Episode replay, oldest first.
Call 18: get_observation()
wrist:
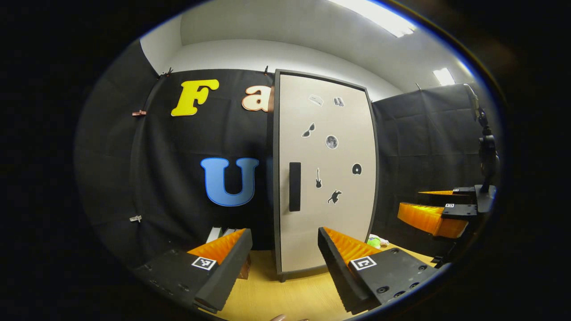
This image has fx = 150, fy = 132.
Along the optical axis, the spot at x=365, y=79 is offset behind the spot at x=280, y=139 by 102.7 centimeters.
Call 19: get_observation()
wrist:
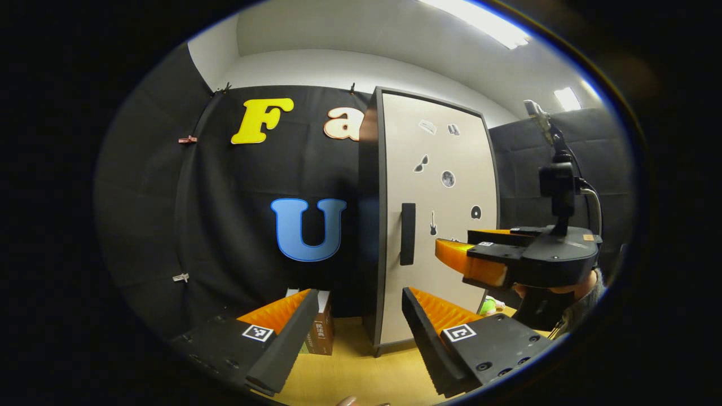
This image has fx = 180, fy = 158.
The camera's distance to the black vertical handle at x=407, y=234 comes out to 36.3 centimeters.
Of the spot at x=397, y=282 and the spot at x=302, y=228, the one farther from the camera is the spot at x=302, y=228.
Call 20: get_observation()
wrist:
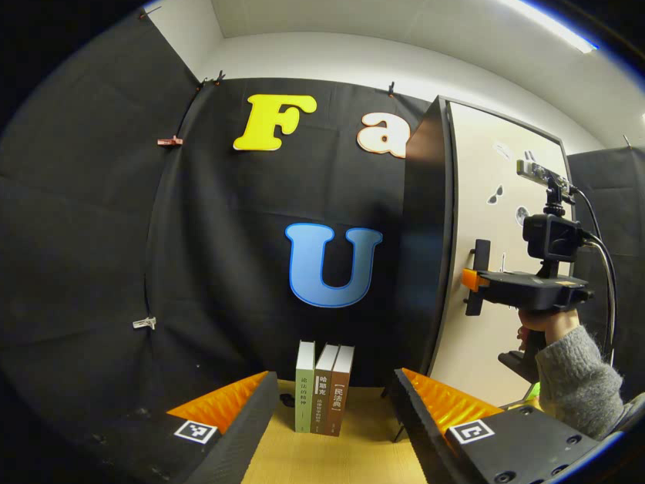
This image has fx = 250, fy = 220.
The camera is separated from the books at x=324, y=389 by 46.6 centimeters.
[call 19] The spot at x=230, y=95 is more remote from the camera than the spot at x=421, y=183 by 24.4 centimeters.
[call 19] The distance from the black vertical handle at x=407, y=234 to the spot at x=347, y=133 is 75.0 centimeters.
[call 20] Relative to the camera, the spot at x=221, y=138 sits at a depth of 82.2 centimeters.
